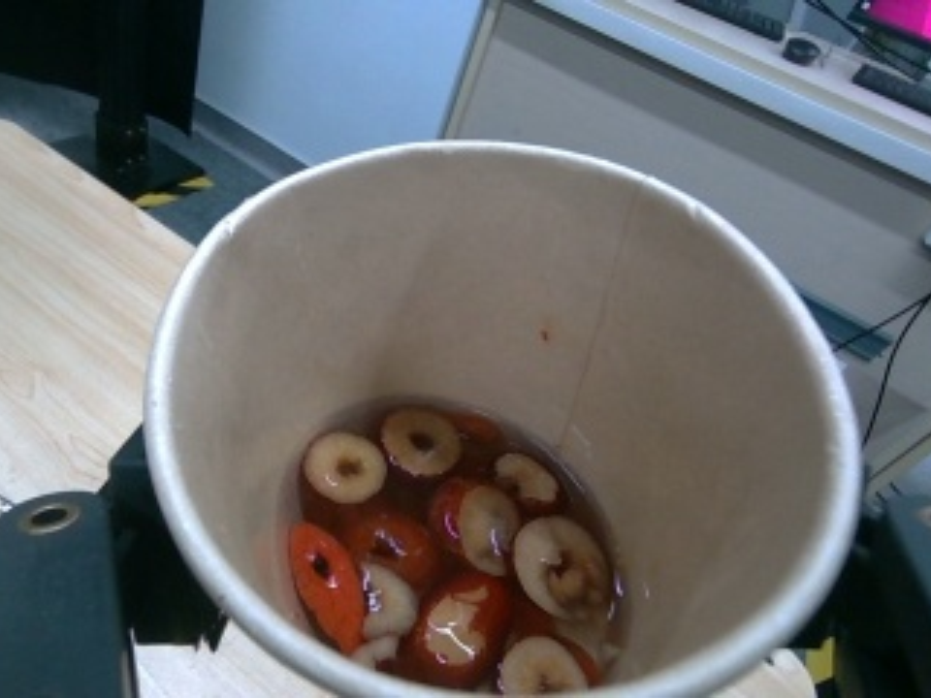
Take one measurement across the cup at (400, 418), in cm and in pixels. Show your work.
Real size ≈ 7.6 cm
Endpoints: (146, 418), (853, 418)
Size in the image = 853 − 146 = 707 px
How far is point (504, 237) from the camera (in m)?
0.11
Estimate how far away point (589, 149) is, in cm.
132.6
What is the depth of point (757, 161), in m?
1.16
